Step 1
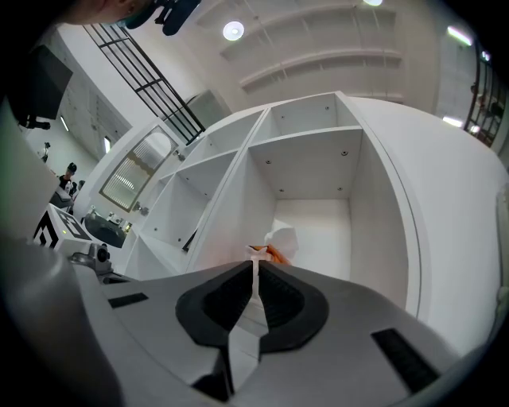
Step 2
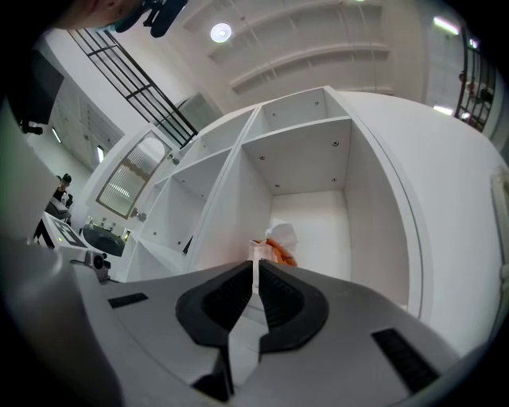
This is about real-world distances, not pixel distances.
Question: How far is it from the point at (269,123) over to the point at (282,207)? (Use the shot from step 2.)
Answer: 0.380m

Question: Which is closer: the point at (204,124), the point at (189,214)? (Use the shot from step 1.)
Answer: the point at (189,214)

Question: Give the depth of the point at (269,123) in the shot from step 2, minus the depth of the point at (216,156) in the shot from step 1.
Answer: 0.124m

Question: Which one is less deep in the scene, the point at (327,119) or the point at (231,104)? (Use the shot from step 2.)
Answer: the point at (327,119)

